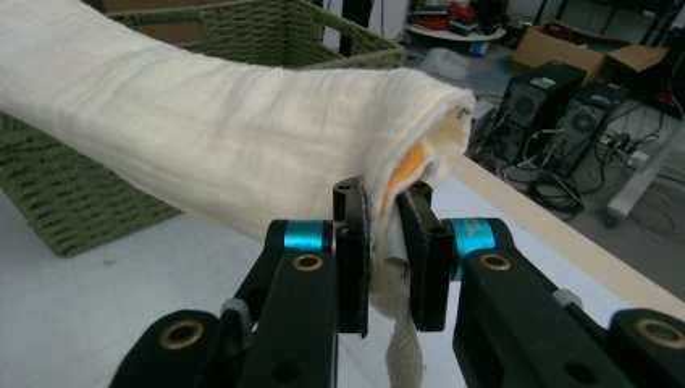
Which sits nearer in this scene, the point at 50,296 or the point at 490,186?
the point at 50,296

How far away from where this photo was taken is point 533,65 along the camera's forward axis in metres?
2.25

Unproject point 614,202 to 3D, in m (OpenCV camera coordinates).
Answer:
(1.053, 0.036, 1.346)

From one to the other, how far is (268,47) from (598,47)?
2.40 m

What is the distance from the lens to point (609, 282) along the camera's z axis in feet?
1.08

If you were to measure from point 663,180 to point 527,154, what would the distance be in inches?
25.59

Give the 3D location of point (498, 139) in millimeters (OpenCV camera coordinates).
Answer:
(708, -243, 1589)

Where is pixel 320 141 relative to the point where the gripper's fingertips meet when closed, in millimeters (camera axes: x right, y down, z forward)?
(-16, -24, 6)

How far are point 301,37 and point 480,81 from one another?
2.06 m

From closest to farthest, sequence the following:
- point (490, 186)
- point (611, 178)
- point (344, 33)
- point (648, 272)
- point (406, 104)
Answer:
point (406, 104) → point (490, 186) → point (344, 33) → point (648, 272) → point (611, 178)

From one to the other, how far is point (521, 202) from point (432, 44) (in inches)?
100.74

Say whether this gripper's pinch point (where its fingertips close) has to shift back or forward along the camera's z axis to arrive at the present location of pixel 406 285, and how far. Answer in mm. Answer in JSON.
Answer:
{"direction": "back", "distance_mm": 25}

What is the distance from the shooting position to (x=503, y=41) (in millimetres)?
2798

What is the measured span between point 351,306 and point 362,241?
0.02 m

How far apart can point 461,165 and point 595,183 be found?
4.815ft

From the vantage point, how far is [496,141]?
62.81 inches

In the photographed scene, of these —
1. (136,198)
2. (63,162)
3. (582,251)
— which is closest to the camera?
(63,162)

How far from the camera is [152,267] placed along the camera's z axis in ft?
0.97

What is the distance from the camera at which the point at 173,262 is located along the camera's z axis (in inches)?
11.88

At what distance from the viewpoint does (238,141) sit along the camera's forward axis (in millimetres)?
130

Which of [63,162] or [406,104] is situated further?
[63,162]

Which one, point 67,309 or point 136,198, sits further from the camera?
point 136,198

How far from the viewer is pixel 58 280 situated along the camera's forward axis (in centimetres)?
28.1

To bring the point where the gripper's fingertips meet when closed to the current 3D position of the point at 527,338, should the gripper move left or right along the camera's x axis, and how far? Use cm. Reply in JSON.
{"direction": "right", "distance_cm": 1.7}

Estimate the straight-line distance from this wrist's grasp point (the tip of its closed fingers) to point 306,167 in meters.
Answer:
0.03

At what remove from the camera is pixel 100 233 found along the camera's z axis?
0.985 ft

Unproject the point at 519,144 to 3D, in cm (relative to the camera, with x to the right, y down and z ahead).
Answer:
(77.1, -21.2, 152.2)
